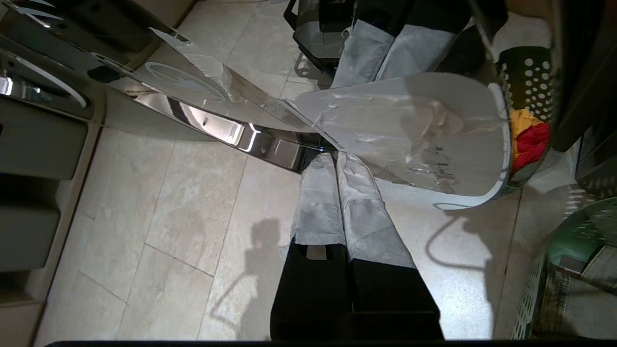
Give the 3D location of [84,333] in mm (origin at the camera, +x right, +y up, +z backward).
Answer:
(-828, -590, -1130)

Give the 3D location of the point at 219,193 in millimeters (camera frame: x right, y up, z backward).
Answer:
(-280, -63, -961)

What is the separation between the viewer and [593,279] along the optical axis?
481 mm

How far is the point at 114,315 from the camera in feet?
3.52

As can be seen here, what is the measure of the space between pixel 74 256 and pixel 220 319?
827 millimetres

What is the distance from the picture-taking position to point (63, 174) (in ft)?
4.17

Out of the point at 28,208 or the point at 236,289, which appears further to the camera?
the point at 28,208

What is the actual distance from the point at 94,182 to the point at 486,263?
144.2cm

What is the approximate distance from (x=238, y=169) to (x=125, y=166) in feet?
1.91

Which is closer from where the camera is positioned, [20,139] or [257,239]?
[257,239]

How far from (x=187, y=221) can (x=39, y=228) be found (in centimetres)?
72.7

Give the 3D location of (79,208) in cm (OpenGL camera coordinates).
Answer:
(-98.5, -15.7, -132.1)

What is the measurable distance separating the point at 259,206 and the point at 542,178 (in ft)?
2.16

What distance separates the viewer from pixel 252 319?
0.81 meters

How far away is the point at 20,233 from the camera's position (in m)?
1.18

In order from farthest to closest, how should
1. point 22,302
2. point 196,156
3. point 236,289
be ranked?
point 22,302, point 196,156, point 236,289

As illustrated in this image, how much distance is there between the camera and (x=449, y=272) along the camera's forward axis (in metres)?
0.63

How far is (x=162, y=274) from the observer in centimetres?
100.2

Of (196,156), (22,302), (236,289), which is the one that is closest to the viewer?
(236,289)

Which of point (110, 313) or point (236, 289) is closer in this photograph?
point (236, 289)

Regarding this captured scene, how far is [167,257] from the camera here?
100.6cm

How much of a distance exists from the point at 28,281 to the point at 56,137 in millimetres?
631

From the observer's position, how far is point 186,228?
39.20 inches
